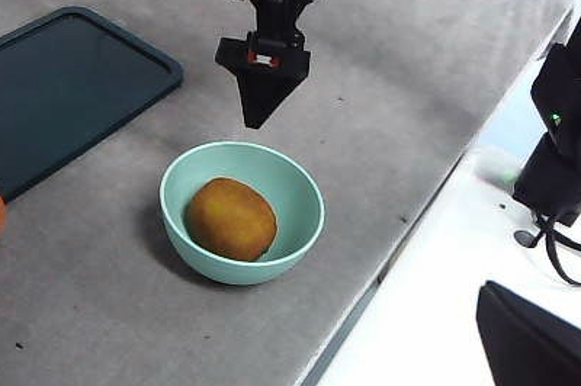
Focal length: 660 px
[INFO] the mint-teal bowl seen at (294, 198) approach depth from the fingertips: 35.5 centimetres
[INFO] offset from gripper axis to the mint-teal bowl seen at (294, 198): 4.4 centimetres to the right; 14.5 centimetres down
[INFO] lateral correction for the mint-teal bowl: right
